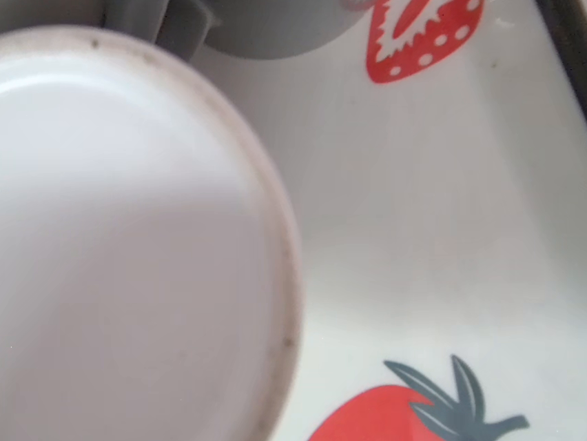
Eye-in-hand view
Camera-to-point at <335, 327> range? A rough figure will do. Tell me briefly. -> 164 millimeters or so.
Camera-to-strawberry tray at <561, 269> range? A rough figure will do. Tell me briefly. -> 173 millimeters or so.
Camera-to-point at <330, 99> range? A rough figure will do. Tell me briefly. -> 166 millimeters or so.
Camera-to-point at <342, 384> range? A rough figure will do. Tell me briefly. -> 163 millimeters or so.
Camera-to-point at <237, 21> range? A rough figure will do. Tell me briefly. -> 137 millimeters or so.
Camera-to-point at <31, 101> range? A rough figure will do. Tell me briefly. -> 65 millimeters or so.
